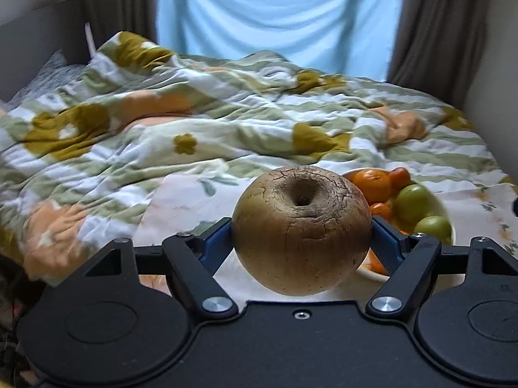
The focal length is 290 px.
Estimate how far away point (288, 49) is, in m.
1.49
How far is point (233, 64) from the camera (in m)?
1.21
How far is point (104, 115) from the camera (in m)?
0.75
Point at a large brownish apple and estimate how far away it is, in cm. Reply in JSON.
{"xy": [302, 223], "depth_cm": 11.3}
